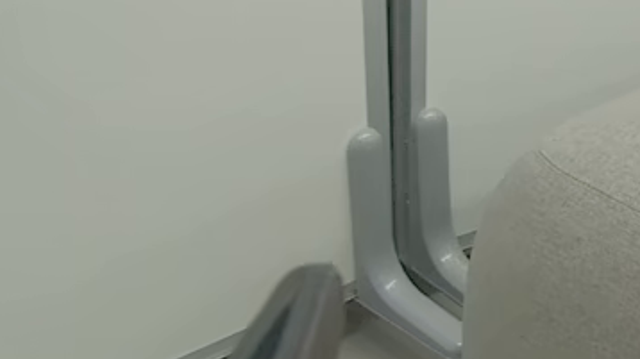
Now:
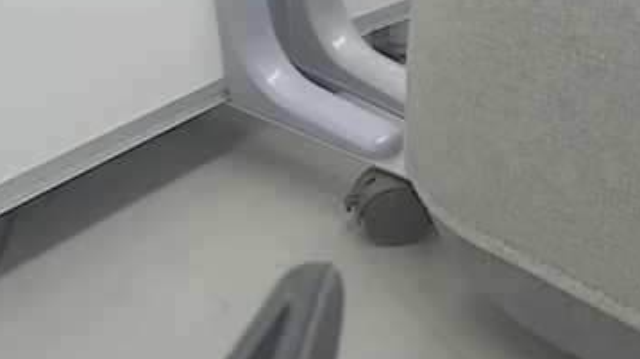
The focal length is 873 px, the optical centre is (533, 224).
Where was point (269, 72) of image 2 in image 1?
[386, 281]
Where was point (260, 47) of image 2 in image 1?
[381, 261]
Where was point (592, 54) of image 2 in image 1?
[562, 332]
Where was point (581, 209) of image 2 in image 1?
out of view
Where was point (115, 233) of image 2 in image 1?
out of view
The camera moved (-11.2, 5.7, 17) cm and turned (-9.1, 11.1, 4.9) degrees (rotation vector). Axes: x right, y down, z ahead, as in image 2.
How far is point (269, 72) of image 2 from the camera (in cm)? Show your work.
In image 1: (386, 281)
Lens distortion: small
With the camera's turn undone = (386, 281) rotated by (9.1, -11.1, -4.9) degrees = (203, 162)
Shift in y = 162 − 72 = 90 px
Pixels from centre = 162 − 224 = -62 px
Depth = (focal length × move down − pixels from centre × move ahead) ÷ shift = (873 × 5.7 − (-62) × 17) ÷ 90 = (4976.1 − (-1054)) ÷ 90 = 6030.1 ÷ 90 = 67.0 cm
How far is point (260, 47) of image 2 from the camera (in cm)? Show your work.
In image 1: (381, 261)
Lens distortion: small
With the camera's turn undone = (381, 261) rotated by (9.1, -11.1, -4.9) degrees = (195, 141)
Shift in y = 141 − 47 = 94 px
Pixels from centre = 141 − 224 = -83 px
Depth = (focal length × move down − pixels from centre × move ahead) ÷ shift = (873 × 5.7 − (-83) × 17) ÷ 94 = (4976.1 − (-1411)) ÷ 94 = 6387.1 ÷ 94 = 67.9 cm
